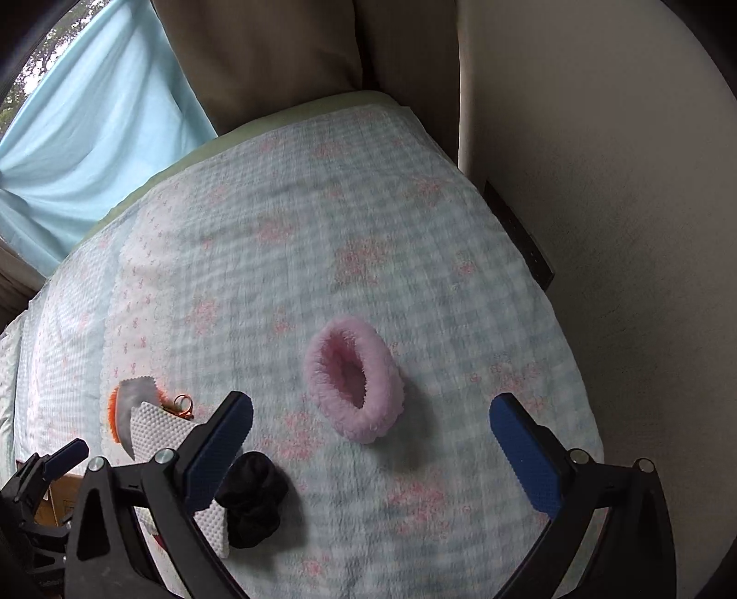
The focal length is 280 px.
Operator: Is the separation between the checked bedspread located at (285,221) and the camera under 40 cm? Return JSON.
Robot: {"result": true}
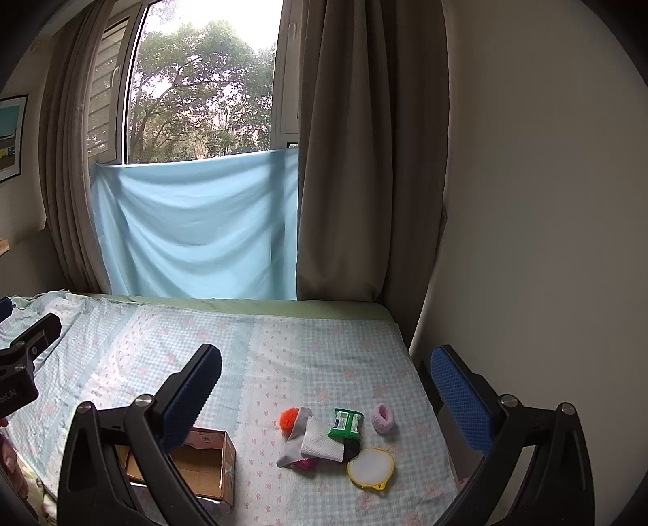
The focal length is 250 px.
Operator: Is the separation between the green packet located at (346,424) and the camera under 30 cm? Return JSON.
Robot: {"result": false}
